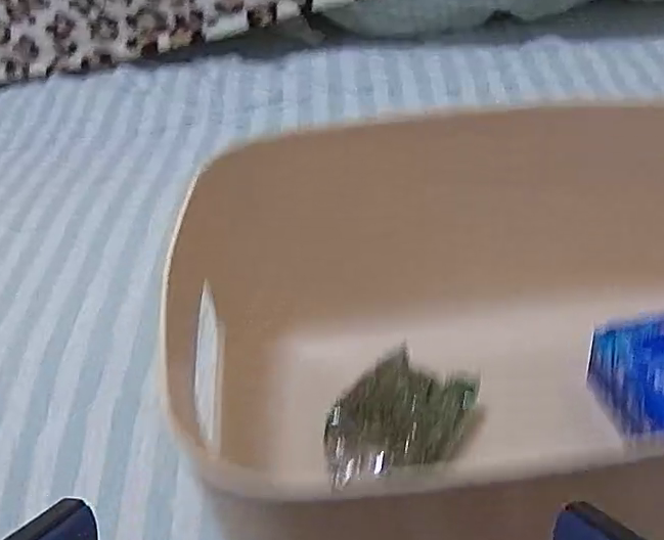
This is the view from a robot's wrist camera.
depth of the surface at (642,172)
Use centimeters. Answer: 36.0 cm
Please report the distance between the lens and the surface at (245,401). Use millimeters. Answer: 330 mm
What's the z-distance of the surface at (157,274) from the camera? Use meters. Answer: 0.440 m
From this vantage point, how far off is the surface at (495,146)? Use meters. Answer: 0.350 m
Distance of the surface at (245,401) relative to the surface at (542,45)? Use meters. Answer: 0.507 m
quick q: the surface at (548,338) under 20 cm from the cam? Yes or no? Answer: no
